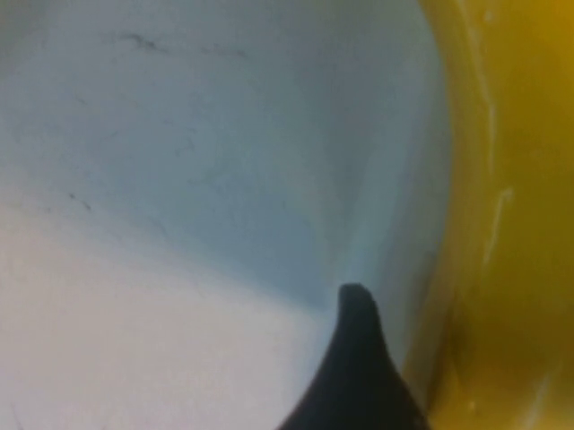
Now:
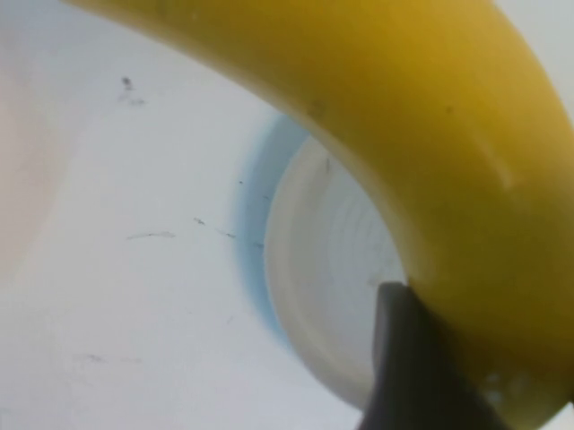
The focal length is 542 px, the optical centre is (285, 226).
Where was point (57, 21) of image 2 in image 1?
out of view
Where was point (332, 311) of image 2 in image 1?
out of view
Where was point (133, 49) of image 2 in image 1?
out of view
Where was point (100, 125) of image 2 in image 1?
out of view
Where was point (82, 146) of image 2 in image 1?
out of view
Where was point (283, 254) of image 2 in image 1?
out of view
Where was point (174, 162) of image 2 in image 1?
out of view
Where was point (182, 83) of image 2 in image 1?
out of view
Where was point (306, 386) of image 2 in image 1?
out of view
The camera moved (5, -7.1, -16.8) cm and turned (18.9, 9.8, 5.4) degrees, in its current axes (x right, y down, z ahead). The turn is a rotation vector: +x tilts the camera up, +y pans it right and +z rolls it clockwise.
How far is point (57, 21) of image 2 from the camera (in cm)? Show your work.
In image 1: out of view, so can't triangulate
Depth by eye ~ 29.9 cm
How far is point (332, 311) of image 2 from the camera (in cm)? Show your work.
In image 1: out of view, so can't triangulate
Depth by eye ~ 30.3 cm
